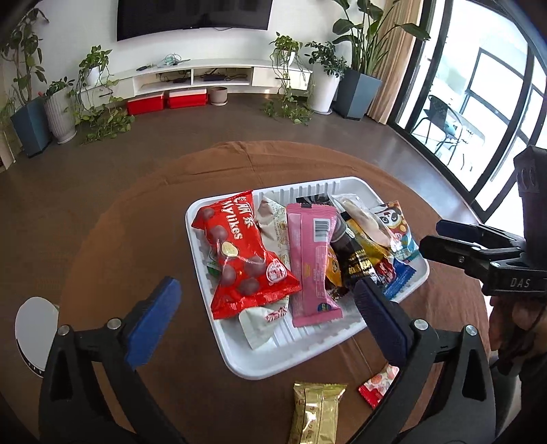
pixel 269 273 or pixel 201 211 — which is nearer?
pixel 269 273

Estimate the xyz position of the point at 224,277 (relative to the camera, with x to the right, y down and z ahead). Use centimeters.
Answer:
(-3.1, 4.4, 15.3)

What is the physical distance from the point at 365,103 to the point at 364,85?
23.8 cm

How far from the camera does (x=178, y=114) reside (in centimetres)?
147.1

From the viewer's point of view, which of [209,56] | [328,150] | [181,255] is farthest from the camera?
[209,56]

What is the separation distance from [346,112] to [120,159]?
2.047 metres

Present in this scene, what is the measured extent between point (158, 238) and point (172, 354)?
5.33 inches

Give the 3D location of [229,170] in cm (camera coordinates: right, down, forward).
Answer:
(-5.8, -7.6, 32.5)

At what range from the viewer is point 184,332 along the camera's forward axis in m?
0.168

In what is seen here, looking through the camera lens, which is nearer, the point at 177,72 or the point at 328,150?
the point at 328,150

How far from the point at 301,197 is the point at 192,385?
0.831 ft

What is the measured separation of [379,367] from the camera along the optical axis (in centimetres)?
15.9

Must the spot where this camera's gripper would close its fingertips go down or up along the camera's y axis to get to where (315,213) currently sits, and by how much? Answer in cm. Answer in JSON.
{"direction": "up", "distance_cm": 3.9}

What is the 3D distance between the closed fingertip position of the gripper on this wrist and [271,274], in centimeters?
3.4

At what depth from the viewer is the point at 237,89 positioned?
175.8 cm

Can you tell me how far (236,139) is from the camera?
130.1 cm

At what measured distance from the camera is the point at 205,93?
1.525 meters

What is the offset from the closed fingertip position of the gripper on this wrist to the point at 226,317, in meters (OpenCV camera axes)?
(-0.032, 0.045, 0.025)

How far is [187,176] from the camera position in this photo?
30.6 cm

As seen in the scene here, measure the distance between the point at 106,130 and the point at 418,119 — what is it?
3.138 meters

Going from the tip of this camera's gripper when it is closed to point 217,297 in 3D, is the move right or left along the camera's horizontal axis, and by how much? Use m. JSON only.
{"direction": "left", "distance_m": 0.037}

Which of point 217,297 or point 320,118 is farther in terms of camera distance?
point 320,118

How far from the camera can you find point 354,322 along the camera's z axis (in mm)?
175

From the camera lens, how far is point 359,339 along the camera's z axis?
18.2cm

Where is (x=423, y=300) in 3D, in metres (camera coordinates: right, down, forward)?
(0.218, 0.114, 0.216)

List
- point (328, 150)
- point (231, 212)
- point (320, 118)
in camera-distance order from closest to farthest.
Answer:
point (231, 212), point (328, 150), point (320, 118)

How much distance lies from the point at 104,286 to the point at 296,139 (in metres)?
1.449
